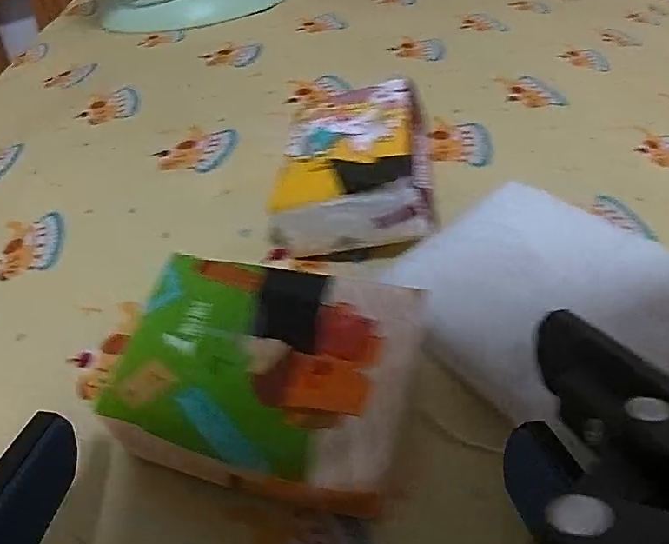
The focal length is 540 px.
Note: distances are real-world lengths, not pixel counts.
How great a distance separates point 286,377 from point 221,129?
0.164 metres

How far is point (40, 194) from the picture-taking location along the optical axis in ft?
0.714

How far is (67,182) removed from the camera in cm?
22.3

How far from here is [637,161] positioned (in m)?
0.228

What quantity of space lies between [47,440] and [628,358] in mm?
112

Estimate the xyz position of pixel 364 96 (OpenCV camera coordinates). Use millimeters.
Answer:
(13, -69, 203)

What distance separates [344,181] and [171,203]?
82 mm

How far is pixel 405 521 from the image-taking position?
119mm

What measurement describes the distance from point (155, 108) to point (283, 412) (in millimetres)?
214

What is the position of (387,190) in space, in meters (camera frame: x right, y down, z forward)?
(0.016, -0.024, 0.159)

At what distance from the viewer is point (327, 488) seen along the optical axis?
0.107 m

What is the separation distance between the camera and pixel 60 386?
5.77 inches

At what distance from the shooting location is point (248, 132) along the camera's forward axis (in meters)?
0.247

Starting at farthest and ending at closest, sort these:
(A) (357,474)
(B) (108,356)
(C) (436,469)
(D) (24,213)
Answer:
(D) (24,213) > (B) (108,356) > (C) (436,469) > (A) (357,474)

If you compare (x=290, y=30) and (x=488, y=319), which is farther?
(x=290, y=30)

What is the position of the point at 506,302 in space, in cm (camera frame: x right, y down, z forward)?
(4.7, 0.8, 14.0)

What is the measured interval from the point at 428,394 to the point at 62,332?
11.8 centimetres

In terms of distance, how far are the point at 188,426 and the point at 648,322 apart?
121 mm

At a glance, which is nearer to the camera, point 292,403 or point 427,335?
point 292,403

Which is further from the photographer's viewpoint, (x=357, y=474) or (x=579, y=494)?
(x=357, y=474)

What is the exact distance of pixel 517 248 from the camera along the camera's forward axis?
15.0cm

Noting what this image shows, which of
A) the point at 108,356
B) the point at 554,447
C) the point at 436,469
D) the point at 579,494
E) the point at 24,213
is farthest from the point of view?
the point at 24,213

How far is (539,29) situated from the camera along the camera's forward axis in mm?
353
